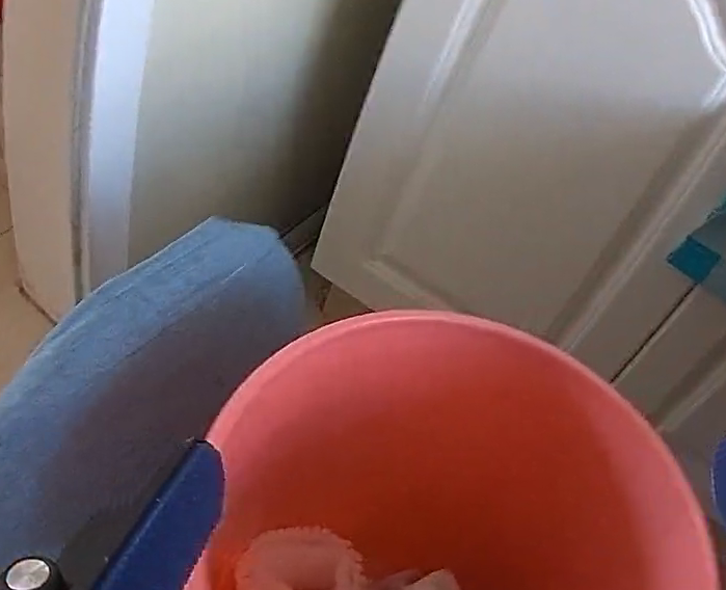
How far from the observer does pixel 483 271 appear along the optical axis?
28.14 inches

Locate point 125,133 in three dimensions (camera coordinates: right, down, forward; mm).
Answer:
(-189, -122, 463)

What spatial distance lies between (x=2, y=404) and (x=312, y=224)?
75.9 cm

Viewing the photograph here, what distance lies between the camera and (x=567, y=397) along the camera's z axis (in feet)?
0.93

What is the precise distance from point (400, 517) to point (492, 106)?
0.41 meters

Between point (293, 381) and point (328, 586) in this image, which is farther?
point (328, 586)

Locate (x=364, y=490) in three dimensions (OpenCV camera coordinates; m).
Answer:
(-0.002, 0.110, 0.347)

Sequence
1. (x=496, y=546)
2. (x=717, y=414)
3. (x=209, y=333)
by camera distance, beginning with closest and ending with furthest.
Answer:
1. (x=209, y=333)
2. (x=496, y=546)
3. (x=717, y=414)

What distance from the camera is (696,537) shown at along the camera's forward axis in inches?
9.06

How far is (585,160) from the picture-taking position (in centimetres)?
57.7

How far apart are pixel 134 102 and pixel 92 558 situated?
434mm

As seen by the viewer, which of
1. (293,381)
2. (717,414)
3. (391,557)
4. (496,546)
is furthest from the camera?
(717,414)

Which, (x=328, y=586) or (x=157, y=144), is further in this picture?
(x=157, y=144)

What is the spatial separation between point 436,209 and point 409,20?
0.21 metres

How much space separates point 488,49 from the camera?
0.57 m

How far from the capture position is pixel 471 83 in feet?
1.96

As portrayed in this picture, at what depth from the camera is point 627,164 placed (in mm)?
556

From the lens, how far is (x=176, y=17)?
18.38 inches

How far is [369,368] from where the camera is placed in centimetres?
27.9

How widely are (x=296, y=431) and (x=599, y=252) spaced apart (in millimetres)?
448

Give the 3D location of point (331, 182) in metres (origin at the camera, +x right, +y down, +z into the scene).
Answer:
(-0.049, -0.169, 0.951)

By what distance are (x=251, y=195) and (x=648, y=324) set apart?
494mm
